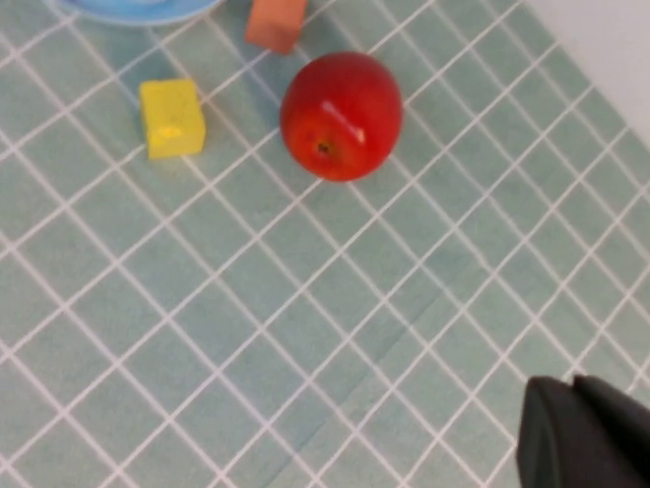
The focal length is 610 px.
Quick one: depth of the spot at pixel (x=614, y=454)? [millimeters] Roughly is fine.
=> 84mm
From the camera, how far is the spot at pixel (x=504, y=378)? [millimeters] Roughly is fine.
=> 458mm
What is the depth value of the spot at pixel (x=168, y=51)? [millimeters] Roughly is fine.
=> 428mm
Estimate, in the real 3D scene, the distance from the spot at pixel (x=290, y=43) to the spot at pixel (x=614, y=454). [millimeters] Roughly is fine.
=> 402mm
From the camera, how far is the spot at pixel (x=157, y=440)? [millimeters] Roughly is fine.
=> 383mm
